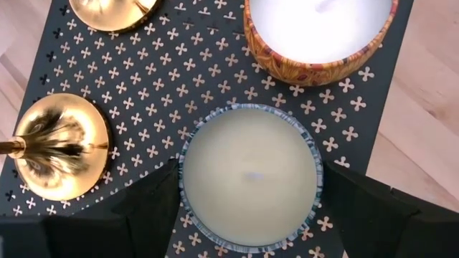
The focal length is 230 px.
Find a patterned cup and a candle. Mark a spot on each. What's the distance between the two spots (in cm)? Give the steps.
Patterned cup: pixel (300, 72), depth: about 9.6 cm
Candle: pixel (316, 31), depth: about 9.2 cm
Gap across the image: about 1.7 cm
Depth gap = 9.6 - 9.2 = 0.4 cm
Straight-line distance = sqrt(gap across the image^2 + depth gap^2) = sqrt(1.7^2 + 0.4^2) = 1.7 cm
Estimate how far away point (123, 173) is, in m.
0.142
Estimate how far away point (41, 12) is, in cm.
32.5
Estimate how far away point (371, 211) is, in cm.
7.1
